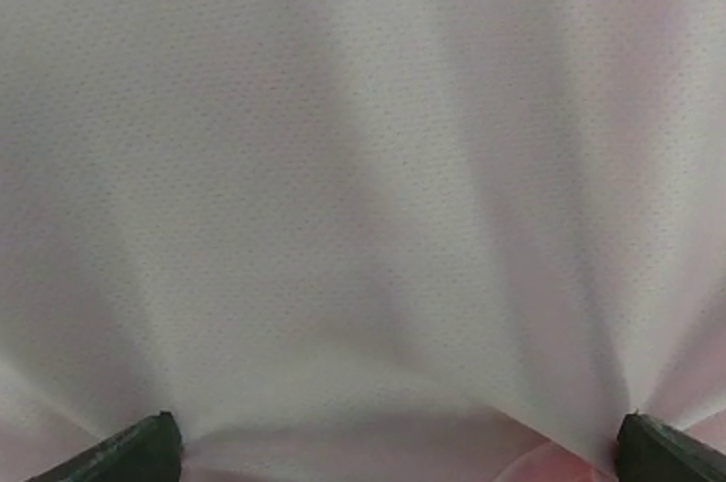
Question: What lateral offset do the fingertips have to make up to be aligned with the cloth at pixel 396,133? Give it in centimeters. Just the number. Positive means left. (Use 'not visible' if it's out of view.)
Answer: -0.1

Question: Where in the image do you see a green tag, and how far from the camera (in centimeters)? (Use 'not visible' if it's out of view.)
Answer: not visible

